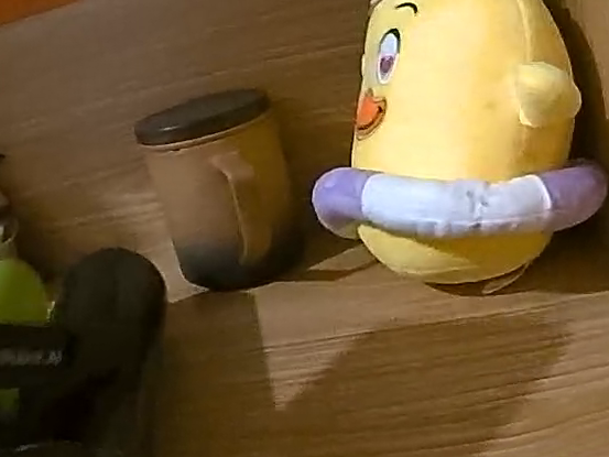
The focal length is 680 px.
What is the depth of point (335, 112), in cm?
47.3
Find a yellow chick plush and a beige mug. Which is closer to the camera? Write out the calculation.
Yellow chick plush: at (457, 184), depth ≈ 29.4 cm
Beige mug: at (218, 169), depth ≈ 40.4 cm
Compare the depths: 29.4 < 40.4
Closer to the camera: yellow chick plush
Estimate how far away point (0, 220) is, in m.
0.54
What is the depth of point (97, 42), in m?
0.48
